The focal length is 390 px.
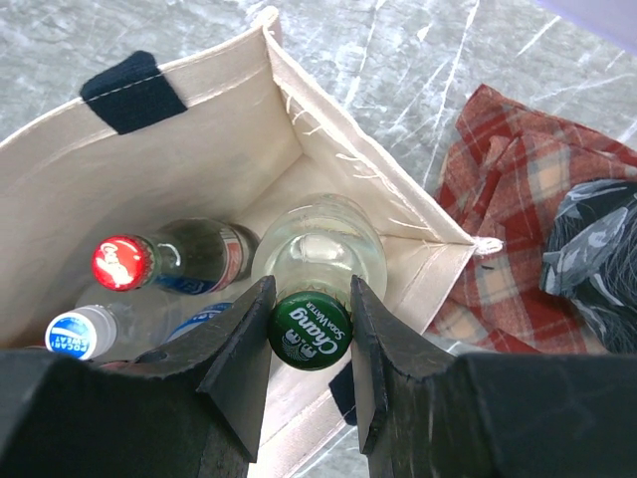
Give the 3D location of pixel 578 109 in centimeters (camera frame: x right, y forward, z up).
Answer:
(28.0, 42.9, 14.1)

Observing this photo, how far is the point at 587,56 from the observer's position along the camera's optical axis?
0.430 m

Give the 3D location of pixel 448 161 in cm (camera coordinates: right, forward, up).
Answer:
(12.9, 41.2, 7.9)

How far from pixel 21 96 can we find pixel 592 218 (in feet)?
1.888

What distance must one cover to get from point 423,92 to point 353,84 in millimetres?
77

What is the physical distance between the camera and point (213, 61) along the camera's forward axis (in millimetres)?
177

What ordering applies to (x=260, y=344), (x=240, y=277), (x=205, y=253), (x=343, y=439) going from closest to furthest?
(x=343, y=439), (x=260, y=344), (x=205, y=253), (x=240, y=277)

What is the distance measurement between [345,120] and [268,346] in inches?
4.82

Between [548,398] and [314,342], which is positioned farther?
[314,342]

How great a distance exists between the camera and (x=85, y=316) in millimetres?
221

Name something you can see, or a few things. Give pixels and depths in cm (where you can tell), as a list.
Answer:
- clear glass soda bottle (318, 244)
- red plaid cloth (518, 199): 39.8 cm
- dark plastic bag (592, 250): 28.5 cm
- red-capped cola bottle (122, 263): 18.2 cm
- blue-capped bottle (75, 332): 21.9 cm

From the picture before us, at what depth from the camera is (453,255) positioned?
0.568 ft

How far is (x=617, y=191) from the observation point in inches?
11.44

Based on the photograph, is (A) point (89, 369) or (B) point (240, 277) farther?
(B) point (240, 277)

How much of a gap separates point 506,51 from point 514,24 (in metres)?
0.032

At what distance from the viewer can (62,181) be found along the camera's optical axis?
0.210 metres

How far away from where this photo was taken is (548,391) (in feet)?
0.108

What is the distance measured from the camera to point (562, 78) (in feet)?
1.410
